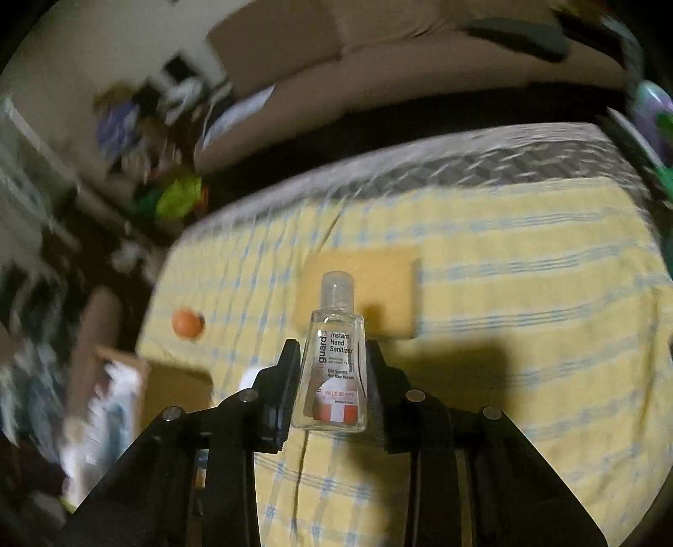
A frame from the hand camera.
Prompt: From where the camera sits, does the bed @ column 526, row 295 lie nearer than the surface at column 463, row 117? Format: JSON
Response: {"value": true}

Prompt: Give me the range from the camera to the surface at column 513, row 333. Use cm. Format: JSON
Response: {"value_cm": 15.6}

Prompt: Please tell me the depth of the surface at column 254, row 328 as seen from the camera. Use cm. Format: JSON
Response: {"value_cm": 26.1}

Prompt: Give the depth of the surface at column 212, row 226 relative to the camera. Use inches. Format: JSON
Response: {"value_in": 16.4}

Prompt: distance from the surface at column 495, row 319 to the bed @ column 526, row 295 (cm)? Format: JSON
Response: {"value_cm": 3.5}

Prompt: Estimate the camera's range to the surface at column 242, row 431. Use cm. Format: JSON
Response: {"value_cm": 6.3}

